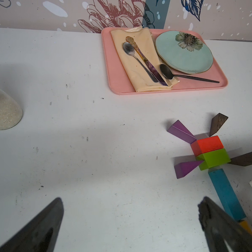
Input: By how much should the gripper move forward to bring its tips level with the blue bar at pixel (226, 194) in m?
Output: Around 0.14 m.
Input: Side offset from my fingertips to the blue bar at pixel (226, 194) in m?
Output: 0.20 m to the right.
